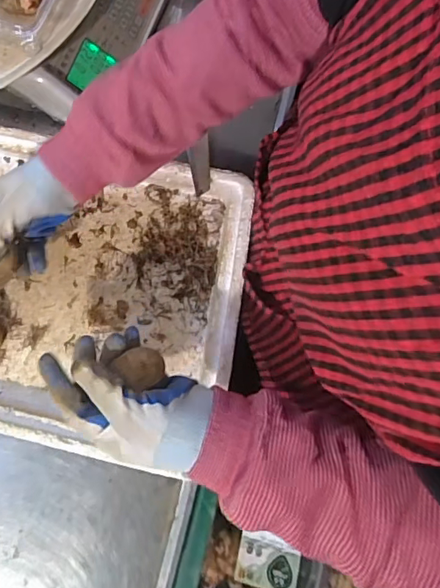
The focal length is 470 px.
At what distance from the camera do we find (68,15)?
1.329 feet

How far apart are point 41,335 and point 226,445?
224 millimetres

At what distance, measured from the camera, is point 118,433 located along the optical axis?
14.39 inches

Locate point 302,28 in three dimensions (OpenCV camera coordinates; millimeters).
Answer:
(57, -191, 323)

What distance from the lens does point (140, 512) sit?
50.0 centimetres

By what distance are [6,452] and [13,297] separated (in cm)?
15.2

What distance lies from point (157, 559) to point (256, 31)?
0.480 m

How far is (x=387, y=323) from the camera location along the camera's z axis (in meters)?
0.258

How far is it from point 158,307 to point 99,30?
12.53 inches

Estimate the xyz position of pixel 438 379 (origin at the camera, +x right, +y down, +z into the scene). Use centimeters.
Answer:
(9.0, 3.1, 24.9)

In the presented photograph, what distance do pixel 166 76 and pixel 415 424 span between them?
276 millimetres

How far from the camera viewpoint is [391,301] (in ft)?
0.837

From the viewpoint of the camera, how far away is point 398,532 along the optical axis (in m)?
0.360

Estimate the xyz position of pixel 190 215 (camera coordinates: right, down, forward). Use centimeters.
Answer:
(-3.7, -9.3, 51.8)

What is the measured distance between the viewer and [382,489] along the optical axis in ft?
1.189

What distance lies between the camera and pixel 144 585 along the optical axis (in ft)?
1.646

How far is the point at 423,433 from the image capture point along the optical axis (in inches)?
10.84
